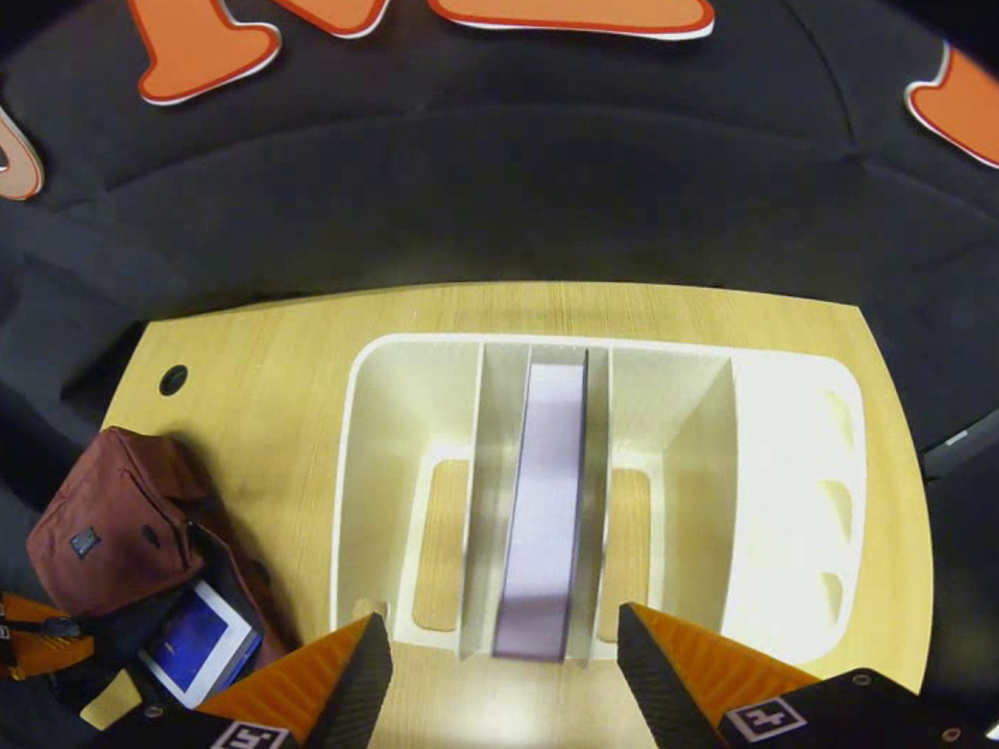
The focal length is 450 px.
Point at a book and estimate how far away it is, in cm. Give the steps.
Location: (545, 507)
Edges: (512, 507), (580, 515)
Span in the image = sqrt((580 - 512)^2 + (515 - 507)^2) = 68 px
Physical span ≈ 2.8 cm
Distance = focal length * physical span / span in the image = 450 * 2.8 / 68 = 18.5 cm
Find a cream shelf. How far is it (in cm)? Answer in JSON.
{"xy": [788, 478], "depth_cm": 23.2}
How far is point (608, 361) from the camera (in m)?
0.272
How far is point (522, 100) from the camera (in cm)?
20.8
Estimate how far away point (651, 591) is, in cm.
36.4
